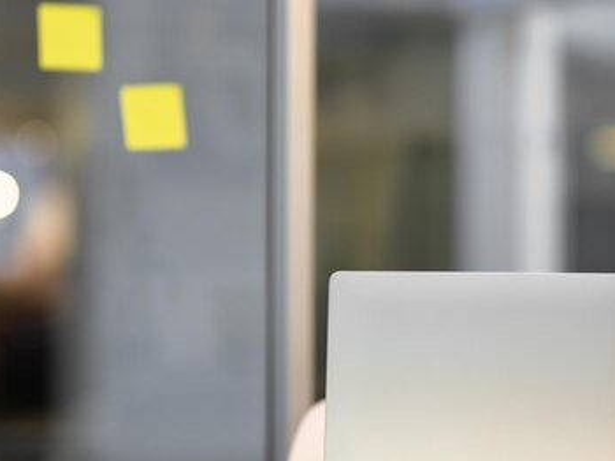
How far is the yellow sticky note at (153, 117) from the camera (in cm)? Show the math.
Opposite edges: (154, 82), (154, 152)
True size ≈ 15.1 cm
Size in pixels = 152 - 82 = 70 px
Focal length ≈ 1620 px
Distance from the camera = focal length · true size / size in pixels = 1620 · 15.1 / 70 = 349.5 cm
